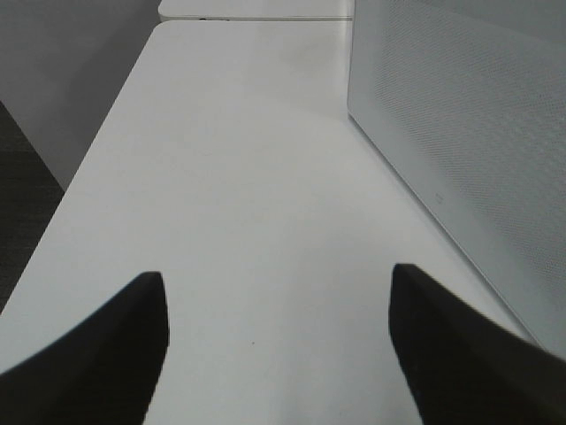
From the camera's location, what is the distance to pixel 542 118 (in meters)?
0.243

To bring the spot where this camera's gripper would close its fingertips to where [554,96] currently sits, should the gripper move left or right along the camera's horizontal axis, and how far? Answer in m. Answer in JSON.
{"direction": "right", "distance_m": 0.143}

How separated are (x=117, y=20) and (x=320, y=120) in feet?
1.642

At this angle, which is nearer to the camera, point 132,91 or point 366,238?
point 366,238

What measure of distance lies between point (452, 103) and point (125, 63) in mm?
725

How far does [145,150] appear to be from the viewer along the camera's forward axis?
1.656 ft

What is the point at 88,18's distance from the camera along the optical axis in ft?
2.627

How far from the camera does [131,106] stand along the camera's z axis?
55.9 cm

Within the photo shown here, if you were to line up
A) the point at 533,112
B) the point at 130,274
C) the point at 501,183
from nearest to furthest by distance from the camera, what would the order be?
the point at 533,112, the point at 501,183, the point at 130,274

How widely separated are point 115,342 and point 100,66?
90.5 centimetres

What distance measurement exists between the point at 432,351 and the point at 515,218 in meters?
0.234

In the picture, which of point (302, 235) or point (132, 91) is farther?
point (132, 91)

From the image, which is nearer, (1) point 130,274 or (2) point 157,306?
(2) point 157,306

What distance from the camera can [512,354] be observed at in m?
0.076

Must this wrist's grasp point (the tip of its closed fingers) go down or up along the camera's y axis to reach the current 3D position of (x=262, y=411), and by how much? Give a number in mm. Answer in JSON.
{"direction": "down", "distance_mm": 126}

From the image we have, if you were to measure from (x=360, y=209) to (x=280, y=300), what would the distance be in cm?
12.3

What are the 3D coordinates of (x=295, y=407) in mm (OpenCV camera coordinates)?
(10, 155, 318)

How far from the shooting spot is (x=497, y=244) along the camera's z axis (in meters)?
0.323

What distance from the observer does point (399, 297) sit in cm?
11.3

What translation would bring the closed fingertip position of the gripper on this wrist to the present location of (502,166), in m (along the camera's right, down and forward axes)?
(0.145, -0.049, 0.167)

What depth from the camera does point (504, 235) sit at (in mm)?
310

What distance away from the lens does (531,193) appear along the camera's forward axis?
270 mm

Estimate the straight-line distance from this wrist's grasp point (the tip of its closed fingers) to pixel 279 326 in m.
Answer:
0.250

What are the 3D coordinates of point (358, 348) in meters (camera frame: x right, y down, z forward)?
(0.060, 0.121, 0.343)

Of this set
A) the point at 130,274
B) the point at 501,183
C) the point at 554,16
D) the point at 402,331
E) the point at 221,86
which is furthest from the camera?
the point at 221,86

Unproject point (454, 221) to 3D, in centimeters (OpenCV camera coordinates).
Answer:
(14.7, 2.4, 37.4)

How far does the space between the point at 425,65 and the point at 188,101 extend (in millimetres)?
320
